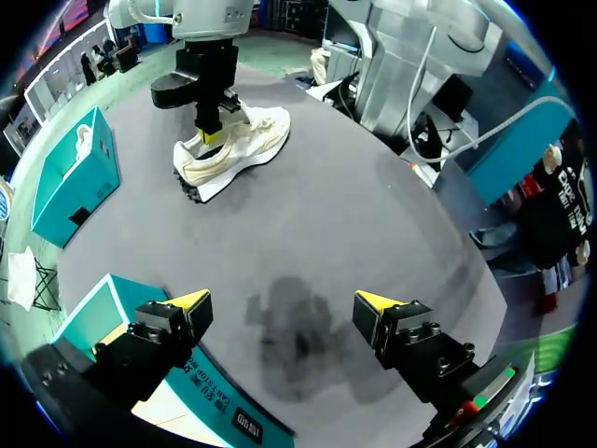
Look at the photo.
Distance between the spot at (284, 300) and the spot at (306, 198) please
A. 41.2 cm
B. 4.3 cm
C. 19.3 cm
D. 9.1 cm
C
Please determine how far apart the spot at (381, 327) and the shoe at (238, 144) are.
A. 34.0 cm
B. 72.3 cm
A
the depth at the spot at (275, 208)?
A. 20.8 cm
B. 36.7 cm
B
Any idea how far the spot at (276, 161) is from the spot at (275, 208)?
A. 4.9 cm
B. 3.2 cm
C. 11.4 cm
D. 7.5 cm
C
Tell me the distance from the camera to the spot at (284, 300).
A. 18.7 cm
B. 11.6 cm
C. 7.1 cm
D. 30.3 cm
D
The shoe at (238, 144) is how far from the camera?
A. 18.1 cm
B. 32.3 cm
C. 10.1 cm
D. 57.7 cm
B
Let me know the depth of the spot at (259, 292).
A. 30.4 cm
B. 104.8 cm
C. 194.6 cm
D. 56.5 cm
A
depth of the spot at (300, 391)
A. 23.8 cm
B. 37.6 cm
A
